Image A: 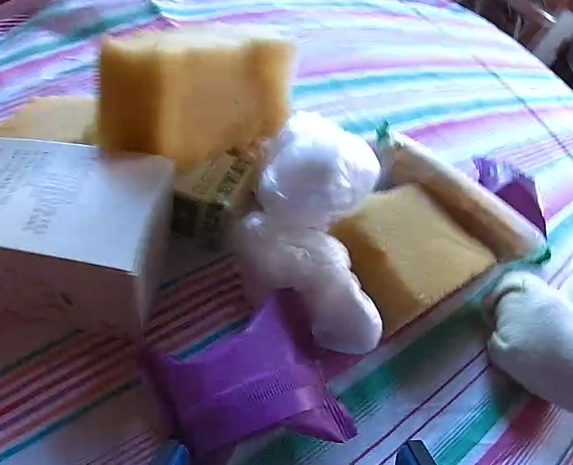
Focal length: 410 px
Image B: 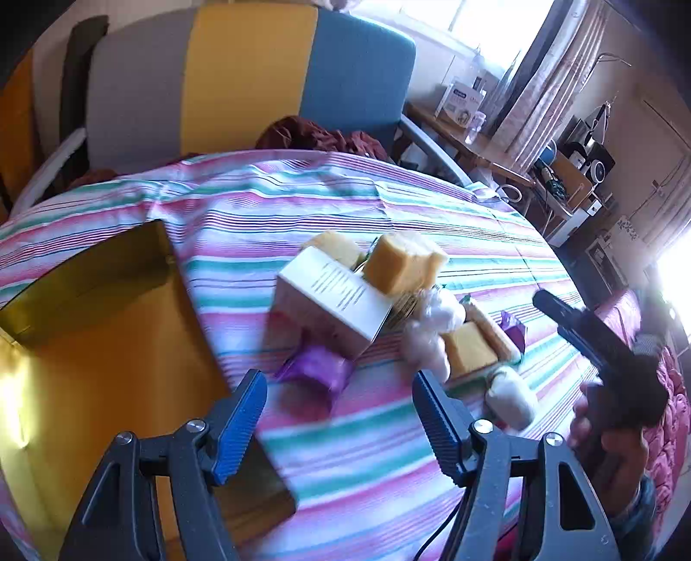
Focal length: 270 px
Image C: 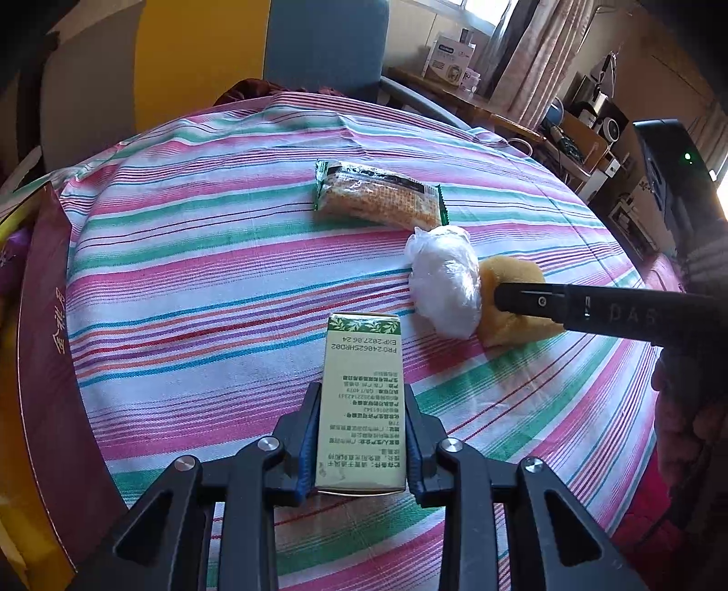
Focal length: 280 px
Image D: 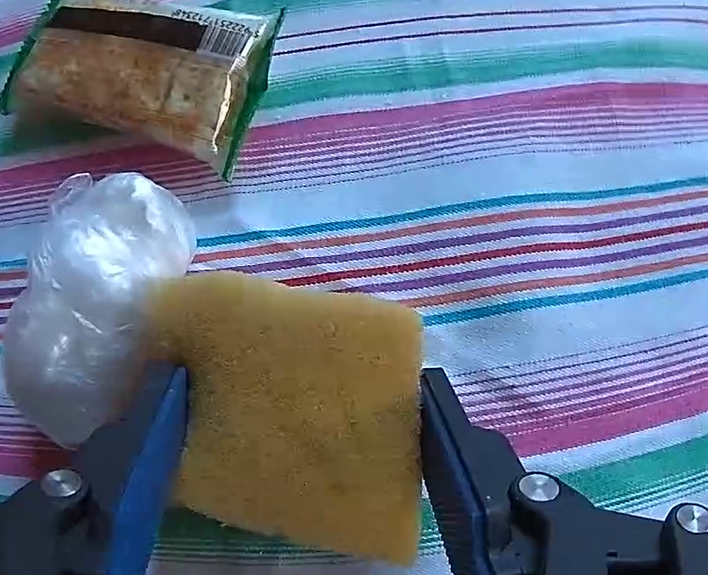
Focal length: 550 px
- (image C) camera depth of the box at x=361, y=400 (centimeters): 9.5
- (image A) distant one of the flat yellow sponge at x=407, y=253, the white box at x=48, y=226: flat yellow sponge
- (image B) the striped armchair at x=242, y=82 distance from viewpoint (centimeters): 55.0
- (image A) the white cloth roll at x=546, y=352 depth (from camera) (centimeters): 15.2
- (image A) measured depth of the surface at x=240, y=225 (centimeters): 15.5
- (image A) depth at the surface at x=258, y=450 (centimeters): 13.4
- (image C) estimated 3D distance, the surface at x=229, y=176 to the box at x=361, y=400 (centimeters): 21.4
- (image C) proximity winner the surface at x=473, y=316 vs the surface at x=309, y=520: surface at x=309, y=520
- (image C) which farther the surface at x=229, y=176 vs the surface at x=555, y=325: surface at x=229, y=176
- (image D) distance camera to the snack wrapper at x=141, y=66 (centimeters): 15.5
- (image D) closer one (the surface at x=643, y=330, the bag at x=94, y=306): bag at x=94, y=306
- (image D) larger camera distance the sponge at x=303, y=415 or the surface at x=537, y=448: surface at x=537, y=448
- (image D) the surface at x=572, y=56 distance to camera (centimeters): 17.3
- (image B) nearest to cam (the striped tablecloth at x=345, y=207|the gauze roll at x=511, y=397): gauze roll
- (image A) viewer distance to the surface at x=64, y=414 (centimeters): 12.4
